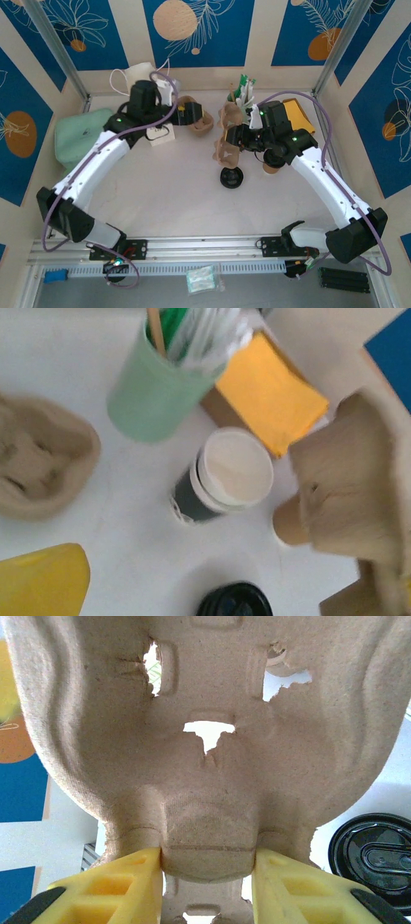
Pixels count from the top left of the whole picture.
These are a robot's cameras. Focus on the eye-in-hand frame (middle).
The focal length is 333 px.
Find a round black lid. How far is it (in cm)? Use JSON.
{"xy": [235, 615], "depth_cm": 37.8}
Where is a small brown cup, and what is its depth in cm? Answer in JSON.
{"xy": [288, 522], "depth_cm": 46.3}
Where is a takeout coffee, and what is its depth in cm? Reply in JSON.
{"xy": [228, 477], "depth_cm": 34.5}
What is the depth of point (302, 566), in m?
0.51
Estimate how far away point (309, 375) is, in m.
0.81
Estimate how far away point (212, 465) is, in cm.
34.1
